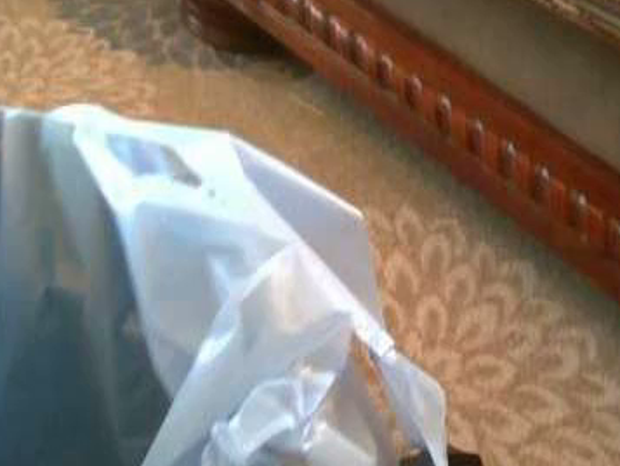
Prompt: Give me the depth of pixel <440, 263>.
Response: 25.0 inches

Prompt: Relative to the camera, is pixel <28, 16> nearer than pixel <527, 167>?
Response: no

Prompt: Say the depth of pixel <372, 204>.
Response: 27.2 inches

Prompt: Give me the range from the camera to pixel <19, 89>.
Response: 29.6 inches

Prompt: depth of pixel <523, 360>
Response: 21.9 inches

